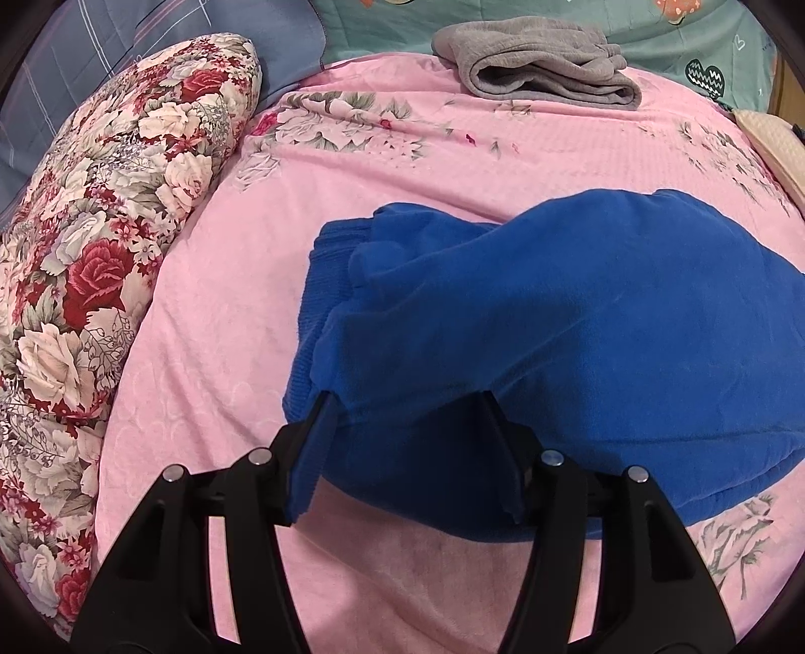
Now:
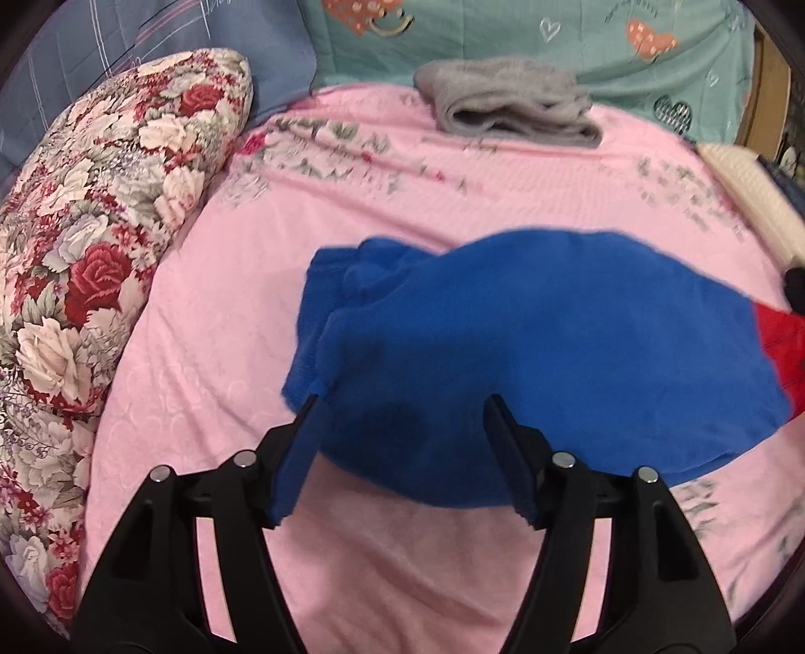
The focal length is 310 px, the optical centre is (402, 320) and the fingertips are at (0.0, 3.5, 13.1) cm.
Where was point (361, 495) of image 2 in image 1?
[379, 524]
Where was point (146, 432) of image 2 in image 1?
[151, 438]
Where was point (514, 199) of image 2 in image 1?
[555, 161]
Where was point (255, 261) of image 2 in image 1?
[265, 245]
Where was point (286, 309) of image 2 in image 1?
[295, 296]
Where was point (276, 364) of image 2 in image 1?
[284, 361]
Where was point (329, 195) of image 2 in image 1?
[346, 167]
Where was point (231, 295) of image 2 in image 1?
[238, 285]
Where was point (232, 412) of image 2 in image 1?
[234, 419]
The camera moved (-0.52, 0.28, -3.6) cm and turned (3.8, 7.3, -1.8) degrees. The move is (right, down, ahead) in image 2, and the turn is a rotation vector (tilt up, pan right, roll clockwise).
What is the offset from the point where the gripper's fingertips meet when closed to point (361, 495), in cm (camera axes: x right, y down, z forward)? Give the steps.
In image 1: (379, 524)
Lens distortion: too large to triangulate
Depth by eye ≈ 13.6 cm
Right of the camera ≈ -2.0 cm
Down from the camera ≈ 8.7 cm
Offset = (right, down, depth) - fingertips = (-2.0, 8.7, 13.6) - (0.0, 3.5, 13.1) = (-2.0, 5.2, 0.5) cm
Between the fingers? no
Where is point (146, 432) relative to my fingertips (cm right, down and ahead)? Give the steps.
In image 1: (151, 438)
Lens distortion: too large to triangulate
Depth by eye ≈ 14.9 cm
Right of the camera ≈ -17.7 cm
Down from the camera ≈ 7.8 cm
Offset = (right, down, depth) - fingertips = (-17.7, 7.8, 14.9) - (0.0, 3.5, 13.1) = (-17.7, 4.3, 1.8) cm
Between the fingers? no
